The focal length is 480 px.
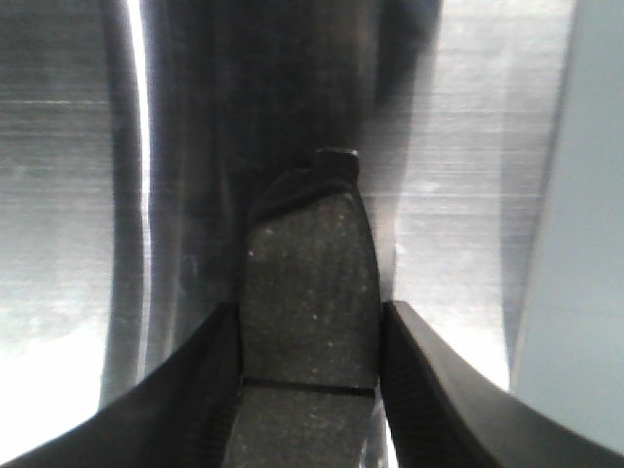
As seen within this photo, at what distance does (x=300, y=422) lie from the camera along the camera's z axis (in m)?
0.116

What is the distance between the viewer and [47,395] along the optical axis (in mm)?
148

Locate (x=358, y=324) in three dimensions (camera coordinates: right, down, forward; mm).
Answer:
(11, 24, 111)

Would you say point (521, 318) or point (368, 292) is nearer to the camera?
point (368, 292)

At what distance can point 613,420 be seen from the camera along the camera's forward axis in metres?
0.156

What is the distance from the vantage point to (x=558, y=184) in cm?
13.5

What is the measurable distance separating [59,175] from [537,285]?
13.5 centimetres

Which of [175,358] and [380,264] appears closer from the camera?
[175,358]

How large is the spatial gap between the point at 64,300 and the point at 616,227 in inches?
6.17

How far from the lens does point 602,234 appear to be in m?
0.140

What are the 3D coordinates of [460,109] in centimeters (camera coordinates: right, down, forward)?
(3.6, -2.6, 11.7)

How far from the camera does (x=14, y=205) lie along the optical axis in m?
0.127

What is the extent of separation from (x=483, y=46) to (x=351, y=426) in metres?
0.095

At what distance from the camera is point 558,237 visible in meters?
0.139

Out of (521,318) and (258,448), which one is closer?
(258,448)

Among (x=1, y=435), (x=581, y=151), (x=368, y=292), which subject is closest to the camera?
(x=368, y=292)

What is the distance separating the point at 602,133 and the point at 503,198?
0.116 ft

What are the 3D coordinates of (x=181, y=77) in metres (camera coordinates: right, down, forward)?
(-0.031, -0.034, 0.116)

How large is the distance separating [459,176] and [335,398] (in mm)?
62

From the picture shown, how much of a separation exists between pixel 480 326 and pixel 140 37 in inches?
4.56

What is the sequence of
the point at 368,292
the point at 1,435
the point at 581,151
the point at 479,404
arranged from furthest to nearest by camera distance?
1. the point at 1,435
2. the point at 581,151
3. the point at 368,292
4. the point at 479,404

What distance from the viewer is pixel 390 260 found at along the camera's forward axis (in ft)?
0.437

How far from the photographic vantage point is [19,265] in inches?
5.19
